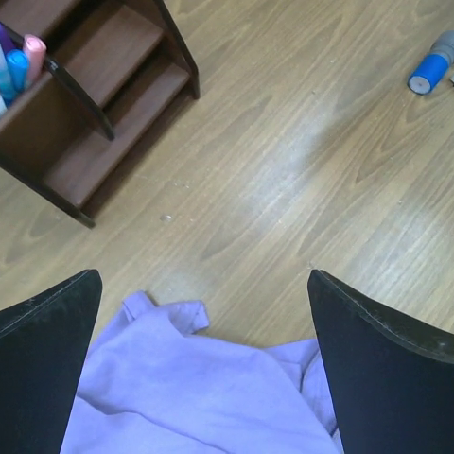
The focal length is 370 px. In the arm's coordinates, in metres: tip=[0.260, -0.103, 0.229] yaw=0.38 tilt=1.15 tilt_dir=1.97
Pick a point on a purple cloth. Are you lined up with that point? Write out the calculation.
Purple cloth: at (163, 388)
Spot straight below the gripper: (219, 311)
Error right in the picture ≈ -0.049 m
Error up in the picture ≈ -0.068 m
Picture right, in the arm's axes = (cos(yaw), sin(yaw)) = (cos(0.38), sin(0.38)) = (0.929, 0.371)
Picture up, in the arm's axes = (-sin(yaw), cos(yaw)) = (-0.371, 0.929)
Move = error right × picture right + error up × picture up = -0.049 × (0.929, 0.371) + (-0.068) × (-0.371, 0.929) = (-0.020, -0.081) m
New position = tip + move = (0.260, -0.103) + (-0.020, -0.081) = (0.240, -0.184) m
Distance to move = √((-0.020)² + (-0.081)²) = 0.083 m
Lined up (within 0.02 m)? 0.083 ≥ 0.02, so no
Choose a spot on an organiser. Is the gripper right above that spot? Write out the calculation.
Organiser: at (118, 78)
Spot straight below the gripper: (219, 311)
Error right in the picture ≈ -0.083 m
Error up in the picture ≈ 0.188 m
Picture right, in the arm's axes = (cos(yaw), sin(yaw)) = (cos(0.38), sin(0.38)) = (0.929, 0.371)
Picture up, in the arm's axes = (-sin(yaw), cos(yaw)) = (-0.371, 0.929)
Move = error right × picture right + error up × picture up = -0.083 × (0.929, 0.371) + 0.188 × (-0.371, 0.929) = (-0.147, 0.144) m
New position = tip + move = (0.260, -0.103) + (-0.147, 0.144) = (0.113, 0.041) m
Distance to move = √((-0.147)² + 0.144²) = 0.206 m
Lined up (within 0.02 m)? 0.206 ≥ 0.02, so no
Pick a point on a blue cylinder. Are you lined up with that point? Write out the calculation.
Blue cylinder: at (431, 70)
Spot straight below the gripper: (219, 311)
Error right in the picture ≈ 0.220 m
Error up in the picture ≈ 0.239 m
Picture right, in the arm's axes = (cos(yaw), sin(yaw)) = (cos(0.38), sin(0.38)) = (0.929, 0.371)
Picture up, in the arm's axes = (-sin(yaw), cos(yaw)) = (-0.371, 0.929)
Move = error right × picture right + error up × picture up = 0.220 × (0.929, 0.371) + 0.239 × (-0.371, 0.929) = (0.116, 0.304) m
New position = tip + move = (0.260, -0.103) + (0.116, 0.304) = (0.376, 0.201) m
Distance to move = √(0.116² + 0.304²) = 0.325 m
Lined up (within 0.02 m)? 0.325 ≥ 0.02, so no
